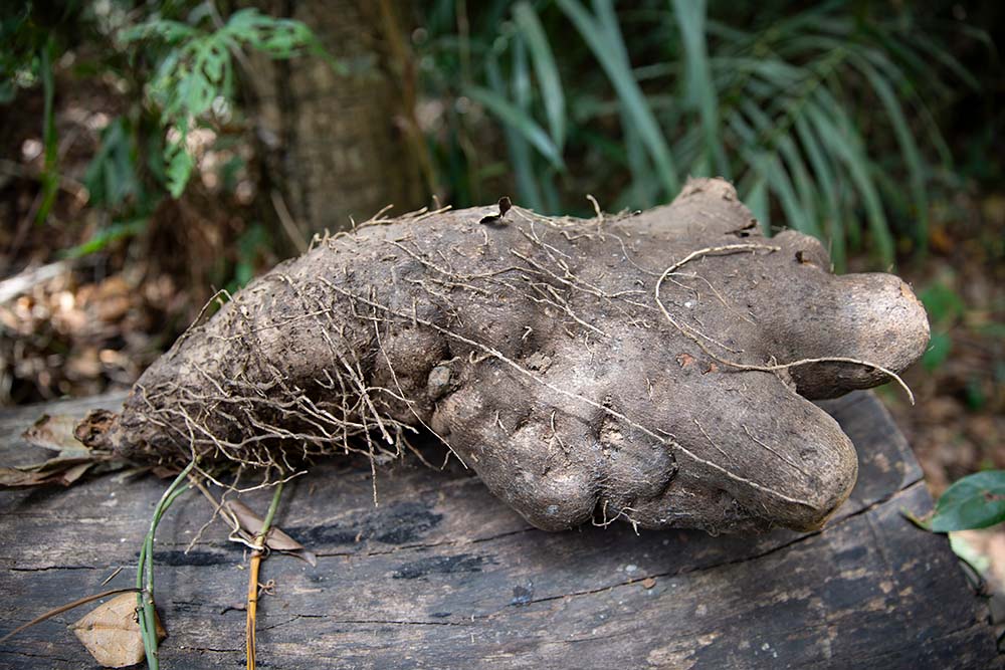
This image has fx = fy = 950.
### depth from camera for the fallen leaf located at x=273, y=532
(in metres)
roughly 0.469 metres

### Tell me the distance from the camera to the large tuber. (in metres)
roughly 0.437 metres

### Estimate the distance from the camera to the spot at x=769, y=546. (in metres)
roughly 0.465 metres

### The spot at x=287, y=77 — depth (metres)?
roughly 0.651 metres

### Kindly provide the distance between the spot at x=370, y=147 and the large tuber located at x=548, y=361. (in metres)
roughly 0.308 metres

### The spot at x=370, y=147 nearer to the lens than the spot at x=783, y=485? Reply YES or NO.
NO

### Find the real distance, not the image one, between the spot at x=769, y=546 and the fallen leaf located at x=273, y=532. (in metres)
roughly 0.244 metres

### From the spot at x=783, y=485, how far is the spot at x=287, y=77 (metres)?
roughly 0.440 metres

